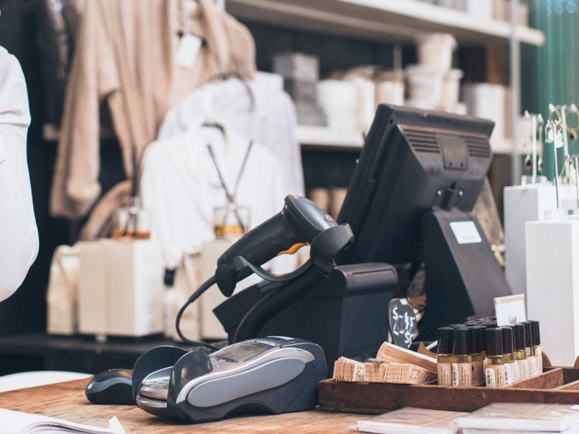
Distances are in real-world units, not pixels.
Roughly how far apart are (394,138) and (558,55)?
3.89 meters

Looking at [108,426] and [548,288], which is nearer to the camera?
[108,426]

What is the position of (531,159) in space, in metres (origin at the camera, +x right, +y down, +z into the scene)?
(0.44, -0.11, 2.20)

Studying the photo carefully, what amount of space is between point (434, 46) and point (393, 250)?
289 centimetres

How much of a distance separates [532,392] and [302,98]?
258 cm

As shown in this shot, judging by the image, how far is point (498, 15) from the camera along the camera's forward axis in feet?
16.9

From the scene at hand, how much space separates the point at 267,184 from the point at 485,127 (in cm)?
121

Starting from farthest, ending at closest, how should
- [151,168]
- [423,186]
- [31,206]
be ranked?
[151,168], [423,186], [31,206]

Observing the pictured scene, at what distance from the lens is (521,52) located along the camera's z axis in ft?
17.9

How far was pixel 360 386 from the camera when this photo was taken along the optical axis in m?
1.50

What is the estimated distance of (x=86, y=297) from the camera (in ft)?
9.46

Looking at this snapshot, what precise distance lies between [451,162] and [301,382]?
57cm

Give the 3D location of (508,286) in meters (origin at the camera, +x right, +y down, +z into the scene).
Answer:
(0.36, 0.11, 1.97)

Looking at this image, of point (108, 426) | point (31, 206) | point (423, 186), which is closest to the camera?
point (108, 426)

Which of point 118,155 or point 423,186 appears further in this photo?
point 118,155

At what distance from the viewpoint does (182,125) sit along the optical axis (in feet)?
10.4

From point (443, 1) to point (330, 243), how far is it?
3308mm

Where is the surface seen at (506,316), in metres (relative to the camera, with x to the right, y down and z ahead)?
(0.30, 0.14, 1.66)

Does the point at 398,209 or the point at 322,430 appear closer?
the point at 322,430

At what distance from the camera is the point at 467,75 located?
541 centimetres

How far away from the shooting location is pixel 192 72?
10.6 feet

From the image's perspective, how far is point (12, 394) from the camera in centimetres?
165

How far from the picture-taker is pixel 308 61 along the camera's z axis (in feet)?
13.2
